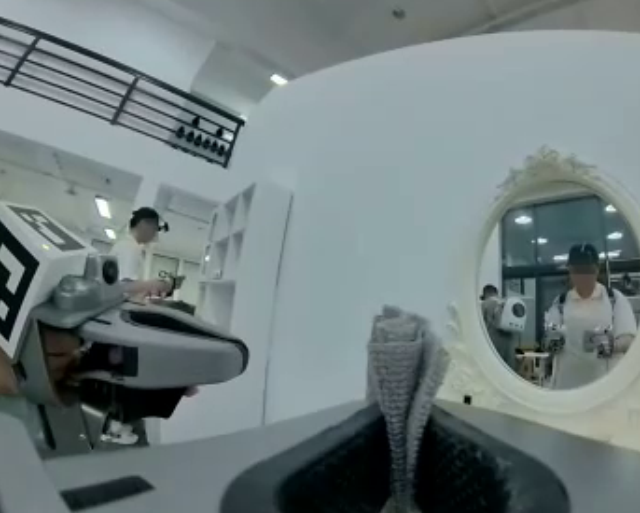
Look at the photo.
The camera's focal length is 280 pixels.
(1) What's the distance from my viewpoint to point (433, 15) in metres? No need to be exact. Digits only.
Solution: 3.4
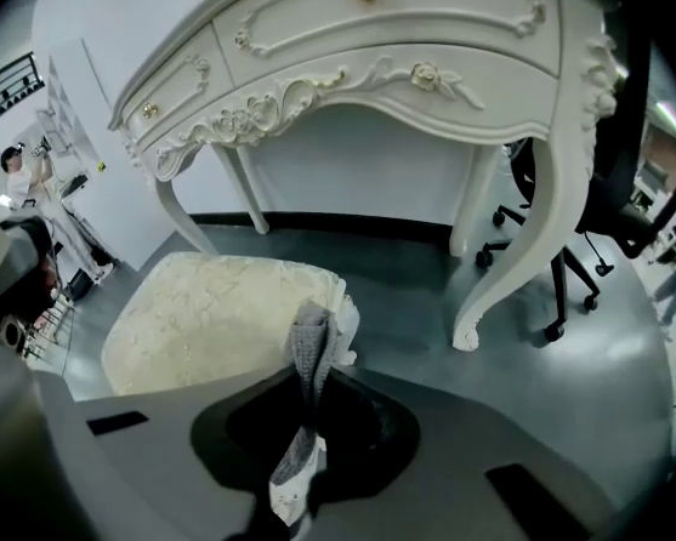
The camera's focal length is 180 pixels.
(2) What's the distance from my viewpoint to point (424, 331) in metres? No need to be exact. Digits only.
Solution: 0.5
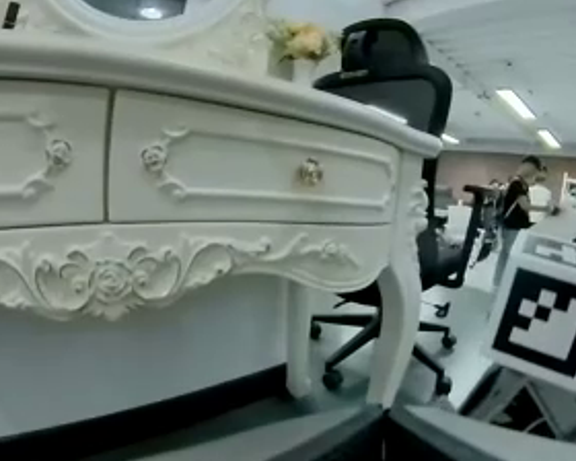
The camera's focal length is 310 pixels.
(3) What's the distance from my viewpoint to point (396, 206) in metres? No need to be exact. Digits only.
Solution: 0.5
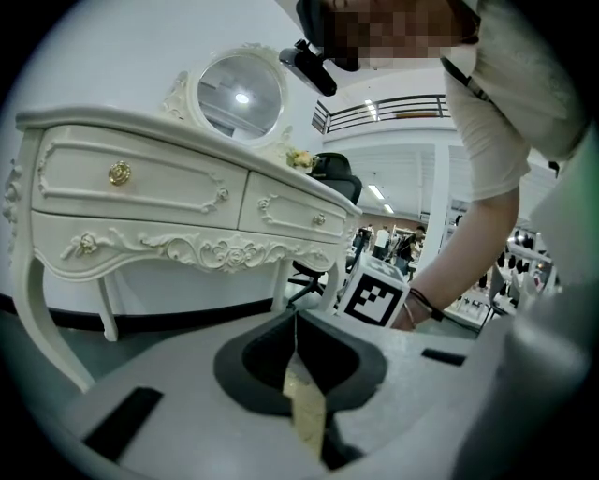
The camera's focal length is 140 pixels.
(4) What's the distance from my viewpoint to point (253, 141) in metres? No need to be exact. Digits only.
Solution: 0.6
